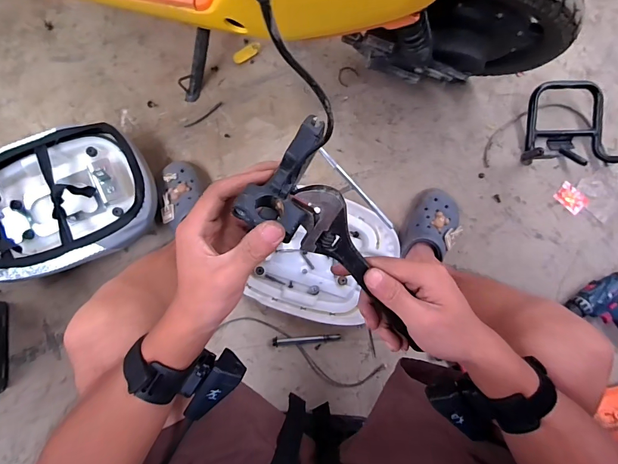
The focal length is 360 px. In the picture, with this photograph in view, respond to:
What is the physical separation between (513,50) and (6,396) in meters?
1.189

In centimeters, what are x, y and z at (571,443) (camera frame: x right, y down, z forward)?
(21.9, 17.7, 29.7)

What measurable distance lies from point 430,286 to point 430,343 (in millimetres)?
45

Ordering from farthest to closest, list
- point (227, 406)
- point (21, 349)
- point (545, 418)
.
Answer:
point (21, 349), point (227, 406), point (545, 418)

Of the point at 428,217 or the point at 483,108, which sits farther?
the point at 483,108

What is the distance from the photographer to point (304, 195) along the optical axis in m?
0.274

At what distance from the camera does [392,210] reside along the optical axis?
833 mm

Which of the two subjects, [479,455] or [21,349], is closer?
[479,455]

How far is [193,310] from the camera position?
0.274 meters

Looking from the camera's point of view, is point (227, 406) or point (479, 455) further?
point (227, 406)

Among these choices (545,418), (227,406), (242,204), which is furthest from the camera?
(227,406)

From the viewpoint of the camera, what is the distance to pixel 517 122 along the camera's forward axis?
0.868m

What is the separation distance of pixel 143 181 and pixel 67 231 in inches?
6.66

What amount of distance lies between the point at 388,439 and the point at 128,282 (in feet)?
1.199

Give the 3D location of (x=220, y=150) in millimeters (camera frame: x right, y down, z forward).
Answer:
(-204, -185, 817)

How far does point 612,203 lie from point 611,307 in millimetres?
247

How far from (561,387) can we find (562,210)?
2.071 feet

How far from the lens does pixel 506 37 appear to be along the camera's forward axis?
636mm

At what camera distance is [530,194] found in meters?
0.843

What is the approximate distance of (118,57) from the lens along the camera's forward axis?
32.54 inches

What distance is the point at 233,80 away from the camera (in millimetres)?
842

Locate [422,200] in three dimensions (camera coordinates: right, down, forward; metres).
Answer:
(0.246, -0.068, 0.786)

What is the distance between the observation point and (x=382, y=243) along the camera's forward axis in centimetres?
78.1
